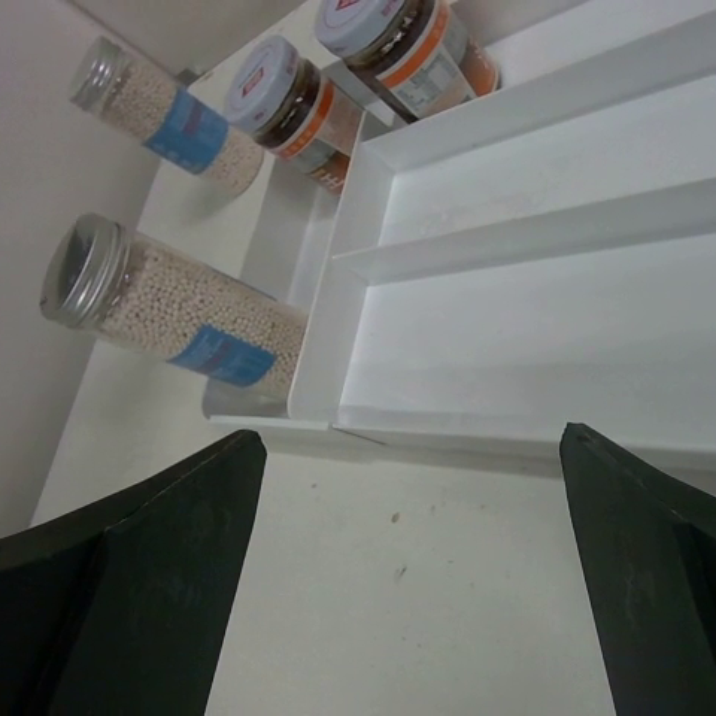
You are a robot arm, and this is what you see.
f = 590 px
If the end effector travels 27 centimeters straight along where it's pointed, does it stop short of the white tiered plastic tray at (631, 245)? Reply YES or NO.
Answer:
NO.
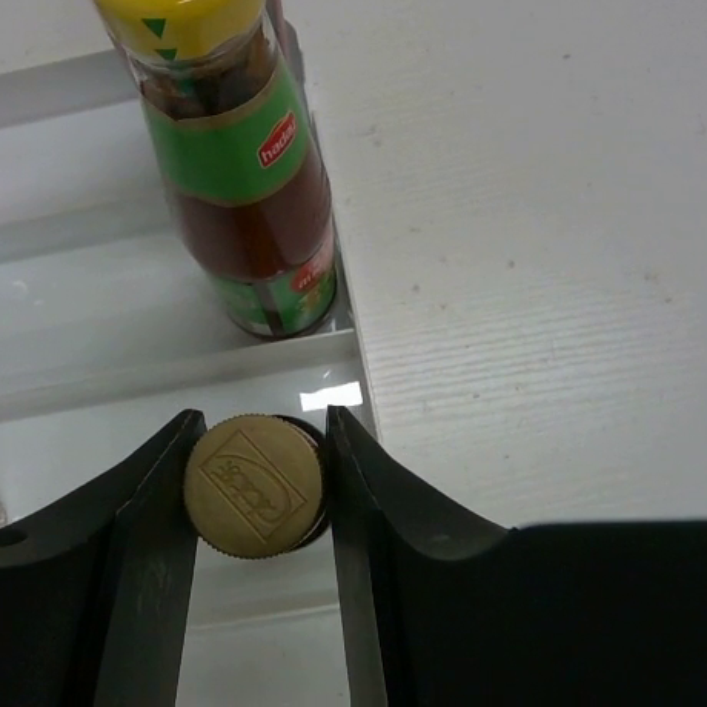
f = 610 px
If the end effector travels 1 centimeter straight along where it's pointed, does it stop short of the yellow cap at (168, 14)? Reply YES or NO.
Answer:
YES.
